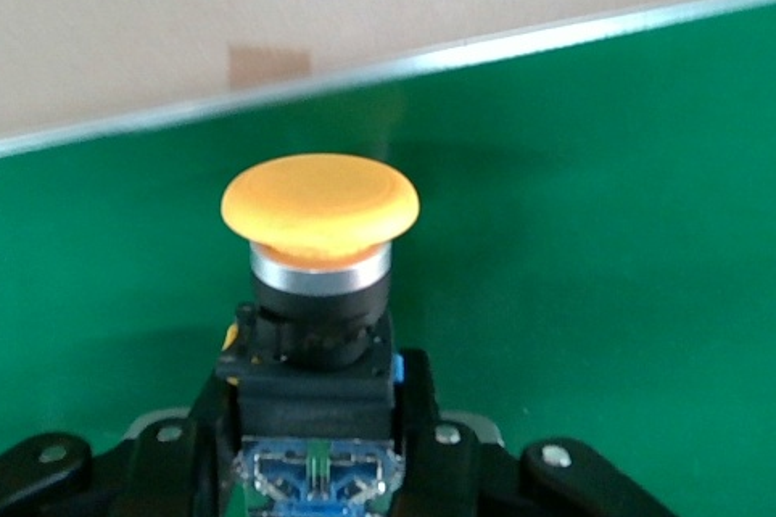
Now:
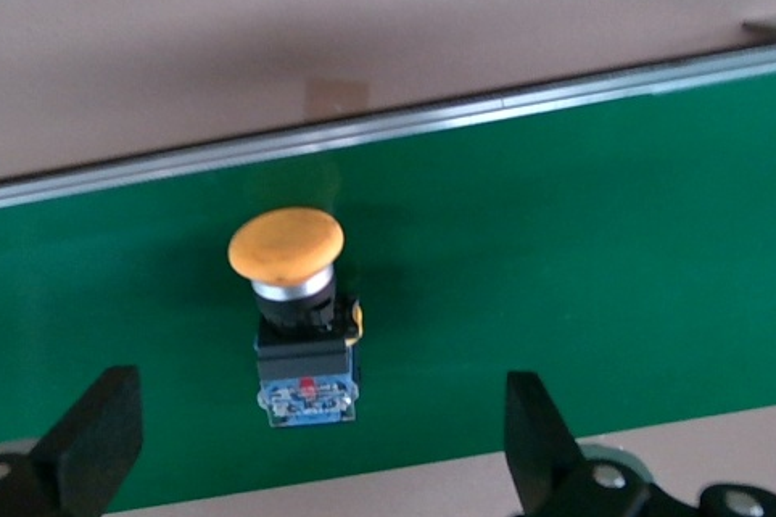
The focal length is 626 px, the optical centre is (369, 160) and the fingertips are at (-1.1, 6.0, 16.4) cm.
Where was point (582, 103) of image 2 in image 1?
[569, 44]
